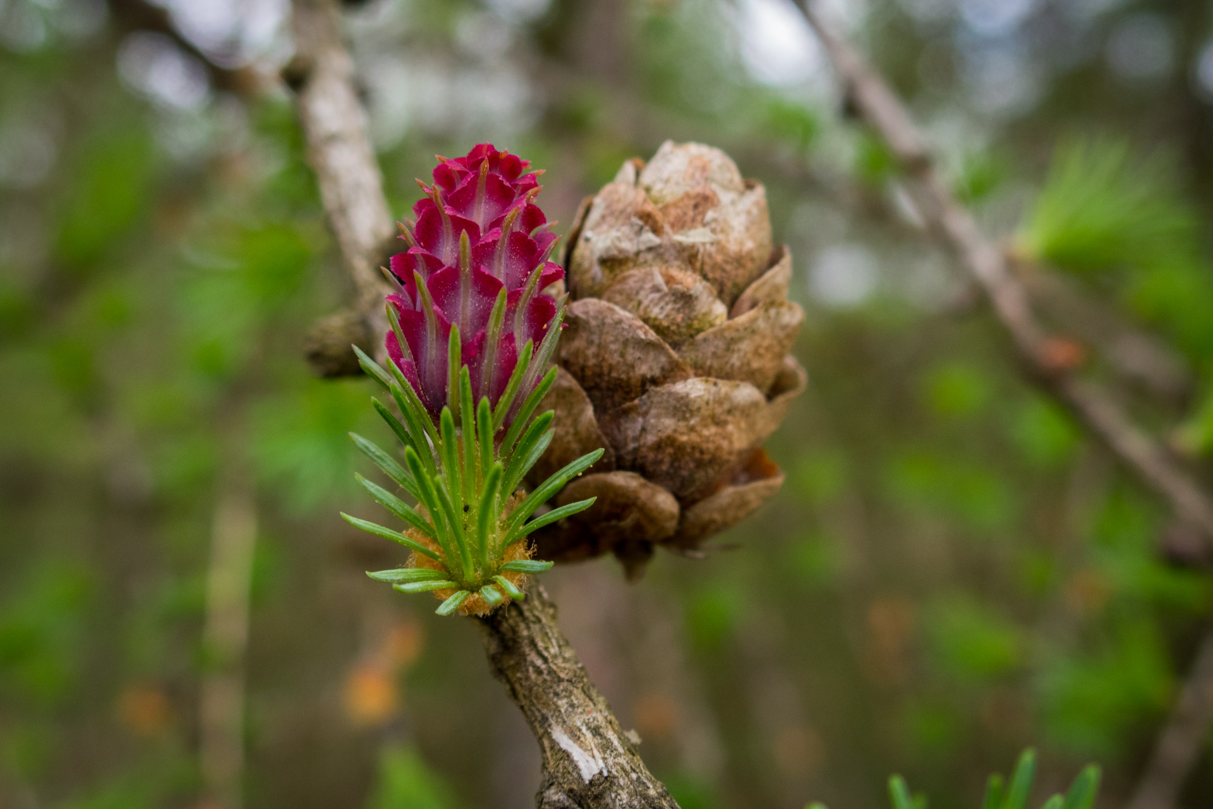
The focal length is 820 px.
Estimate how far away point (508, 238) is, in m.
0.050
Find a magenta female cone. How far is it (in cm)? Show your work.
Position in the image: (472, 275)
Opposite edges: (436, 417), (496, 151)
Span in pixels = √((496 - 436)² + (417 - 151)²) = 273 px
True span ≈ 1.7 cm
Distance = focal length · true span / span in pixels = 820 · 1.7 / 273 = 5.1 cm
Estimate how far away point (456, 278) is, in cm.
4.9
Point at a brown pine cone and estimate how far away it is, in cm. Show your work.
Position in the image: (671, 359)
Opposite edges: (638, 574), (700, 144)
Span in pixels = √((700 - 638)² + (574 - 144)²) = 434 px
True span ≈ 3.1 cm
Distance = focal length · true span / span in pixels = 820 · 3.1 / 434 = 5.9 cm
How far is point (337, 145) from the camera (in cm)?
7.3
